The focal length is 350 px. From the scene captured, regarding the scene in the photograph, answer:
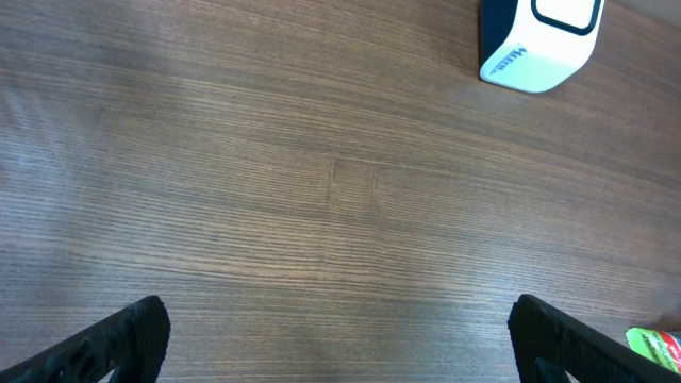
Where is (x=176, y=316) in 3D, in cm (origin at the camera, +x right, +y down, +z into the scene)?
(-10.5, 7.8, 21.7)

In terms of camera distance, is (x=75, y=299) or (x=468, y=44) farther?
(x=468, y=44)

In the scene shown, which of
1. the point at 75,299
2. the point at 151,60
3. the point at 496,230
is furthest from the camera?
the point at 496,230

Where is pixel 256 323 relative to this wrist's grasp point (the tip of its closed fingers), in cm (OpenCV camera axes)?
(-5.6, 5.4, 13.5)

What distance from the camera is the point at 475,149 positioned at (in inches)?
12.48

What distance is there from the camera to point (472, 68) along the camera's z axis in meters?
0.336

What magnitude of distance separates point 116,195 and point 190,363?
0.383 feet

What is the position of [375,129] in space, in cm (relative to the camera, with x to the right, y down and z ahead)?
(2.8, -5.3, 28.9)

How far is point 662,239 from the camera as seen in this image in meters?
0.372

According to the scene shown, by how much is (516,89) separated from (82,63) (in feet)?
1.220

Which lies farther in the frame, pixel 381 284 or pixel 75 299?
pixel 381 284

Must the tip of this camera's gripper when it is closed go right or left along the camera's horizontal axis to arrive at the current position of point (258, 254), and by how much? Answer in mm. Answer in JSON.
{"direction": "left", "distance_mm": 57}

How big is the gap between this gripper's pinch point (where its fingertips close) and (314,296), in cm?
15.7

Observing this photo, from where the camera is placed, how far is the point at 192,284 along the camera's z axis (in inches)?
8.79

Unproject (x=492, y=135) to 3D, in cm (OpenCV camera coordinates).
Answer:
(14.2, -5.4, 32.7)

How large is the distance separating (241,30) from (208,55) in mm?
35

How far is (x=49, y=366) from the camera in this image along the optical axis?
6.0 centimetres

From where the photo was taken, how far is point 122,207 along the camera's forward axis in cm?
22.0

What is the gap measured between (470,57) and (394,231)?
195 mm

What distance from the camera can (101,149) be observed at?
0.223 metres

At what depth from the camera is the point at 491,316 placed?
28.7cm

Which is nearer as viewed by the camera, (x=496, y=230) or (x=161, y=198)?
(x=161, y=198)

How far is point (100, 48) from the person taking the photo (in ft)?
0.772

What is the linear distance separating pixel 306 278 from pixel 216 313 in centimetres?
6.4

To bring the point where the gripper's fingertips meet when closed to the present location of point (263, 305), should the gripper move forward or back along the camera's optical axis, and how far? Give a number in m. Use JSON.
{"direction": "forward", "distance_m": 0.139}

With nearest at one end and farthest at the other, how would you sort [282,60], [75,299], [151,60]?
[75,299], [151,60], [282,60]

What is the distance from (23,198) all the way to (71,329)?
0.273 feet
